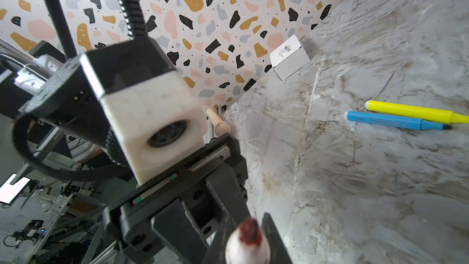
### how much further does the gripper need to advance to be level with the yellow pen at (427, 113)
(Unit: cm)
14.8 centimeters from the fingertips.

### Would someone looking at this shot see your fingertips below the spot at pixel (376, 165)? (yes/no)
Yes.

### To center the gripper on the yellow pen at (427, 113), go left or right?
Looks like right.

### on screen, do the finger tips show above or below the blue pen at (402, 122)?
The finger tips appear below the blue pen at (402, 122) in the frame.

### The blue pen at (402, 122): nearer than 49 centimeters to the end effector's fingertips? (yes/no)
yes

